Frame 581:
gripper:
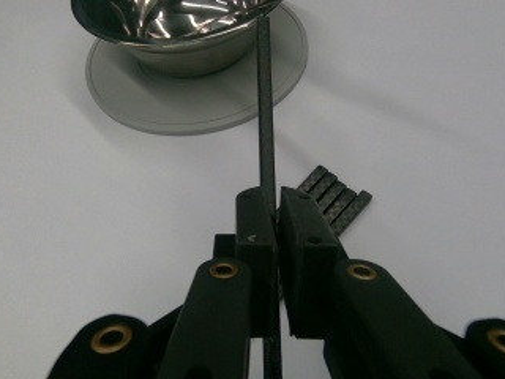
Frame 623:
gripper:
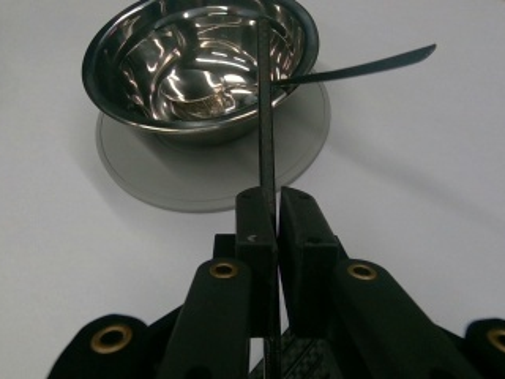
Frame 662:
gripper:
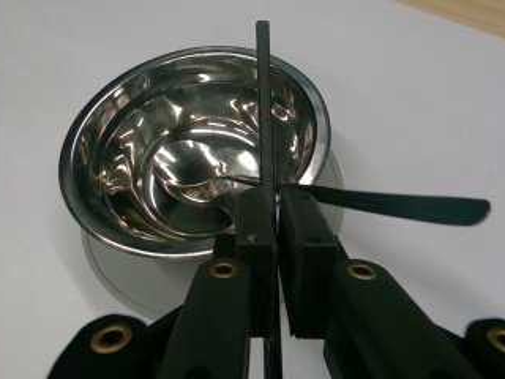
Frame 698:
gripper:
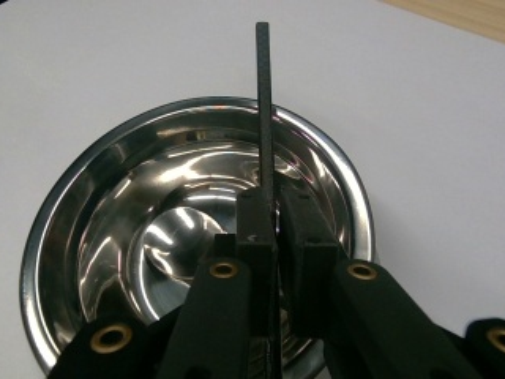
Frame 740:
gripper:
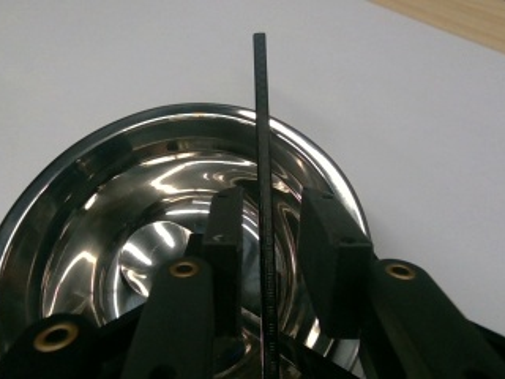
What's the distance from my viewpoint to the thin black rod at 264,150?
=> Around 4.4 inches.
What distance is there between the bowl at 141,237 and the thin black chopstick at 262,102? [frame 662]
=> Around 3.0 inches.
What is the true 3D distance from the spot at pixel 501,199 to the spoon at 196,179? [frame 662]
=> Around 6.8 inches.
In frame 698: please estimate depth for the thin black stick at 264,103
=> Around 5.1 inches.
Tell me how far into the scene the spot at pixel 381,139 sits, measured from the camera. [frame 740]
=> Around 7.9 inches.
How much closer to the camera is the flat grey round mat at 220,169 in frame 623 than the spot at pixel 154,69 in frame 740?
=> 1.6 inches.
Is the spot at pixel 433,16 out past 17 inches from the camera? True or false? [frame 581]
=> False.
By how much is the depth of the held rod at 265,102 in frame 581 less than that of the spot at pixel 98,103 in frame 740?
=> 4.0 inches.
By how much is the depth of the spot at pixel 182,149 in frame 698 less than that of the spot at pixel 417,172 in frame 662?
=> 1.3 inches.
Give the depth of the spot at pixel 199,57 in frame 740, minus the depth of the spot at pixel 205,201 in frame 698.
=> 2.8 inches.
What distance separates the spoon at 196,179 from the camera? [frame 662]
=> Around 8.3 inches.
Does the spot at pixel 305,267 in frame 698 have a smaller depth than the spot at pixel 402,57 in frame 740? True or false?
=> True.
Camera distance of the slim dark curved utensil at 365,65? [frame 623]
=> Around 5.4 inches.
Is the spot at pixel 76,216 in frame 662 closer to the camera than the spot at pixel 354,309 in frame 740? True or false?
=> False.
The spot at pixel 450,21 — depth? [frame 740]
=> Around 11.3 inches.
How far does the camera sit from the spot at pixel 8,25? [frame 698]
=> Around 12.9 inches.
